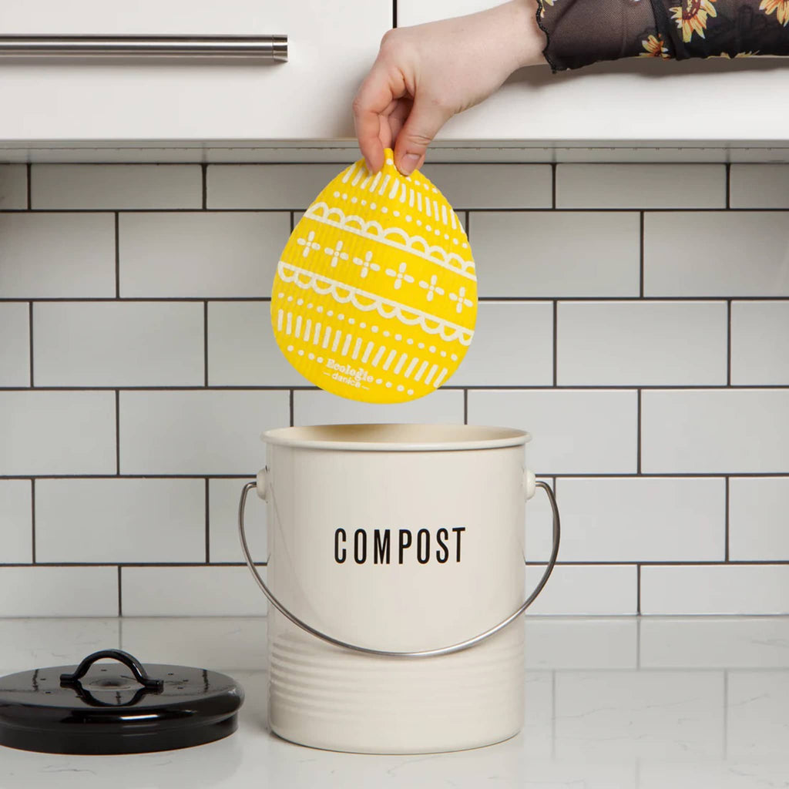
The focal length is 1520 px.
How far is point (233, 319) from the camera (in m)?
1.55
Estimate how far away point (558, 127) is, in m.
1.21
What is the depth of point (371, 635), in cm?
110.6
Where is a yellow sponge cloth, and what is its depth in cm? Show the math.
Position in the image: (375, 287)
Edges: (366, 400), (387, 149)
Apparent span = √((387 − 366)² + (400 − 149)²) = 252 px
Physical span ≈ 19.2 cm
Distance from the camera = focal length × physical span ÷ apparent span = 1520 × 19.2 ÷ 252 = 115.8 cm
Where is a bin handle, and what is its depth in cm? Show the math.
Position in the image: (387, 651)
Edges: (257, 585), (541, 589)
Apparent span = √((541 − 257)² + (589 − 585)²) = 284 px
Physical span ≈ 20.8 cm
Distance from the camera = focal length × physical span ÷ apparent span = 1520 × 20.8 ÷ 284 = 111.3 cm
